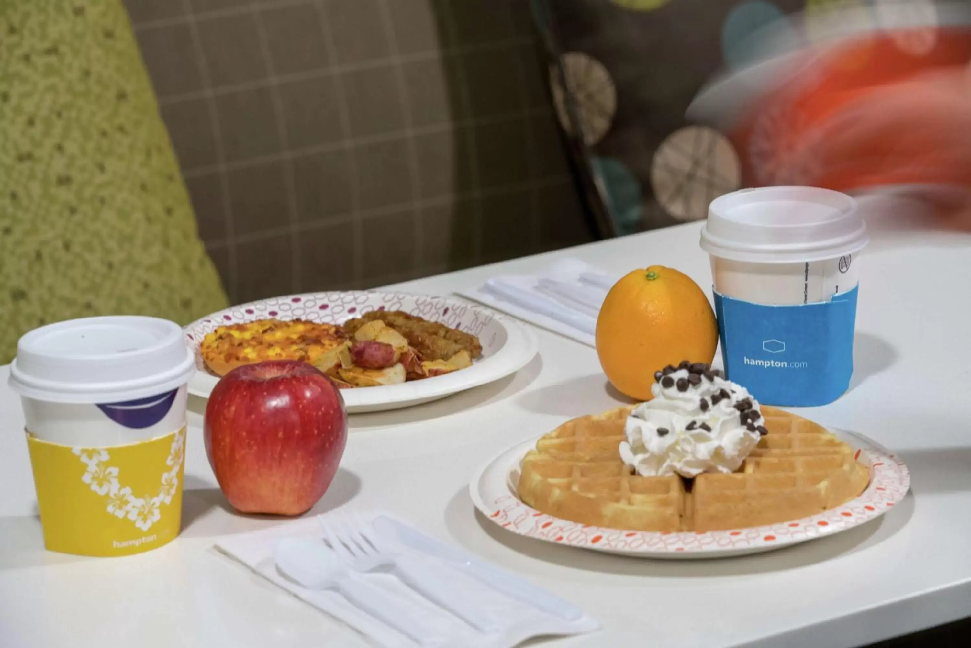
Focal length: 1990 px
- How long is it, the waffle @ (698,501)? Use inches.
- 6.9 in
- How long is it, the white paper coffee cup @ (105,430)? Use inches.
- 4.7 in
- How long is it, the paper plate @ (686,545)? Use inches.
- 8.1 in
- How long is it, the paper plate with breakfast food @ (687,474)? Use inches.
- 8.7 in
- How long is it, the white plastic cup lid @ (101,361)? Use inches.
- 3.5 in
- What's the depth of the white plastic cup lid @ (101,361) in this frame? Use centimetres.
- 97.8 cm
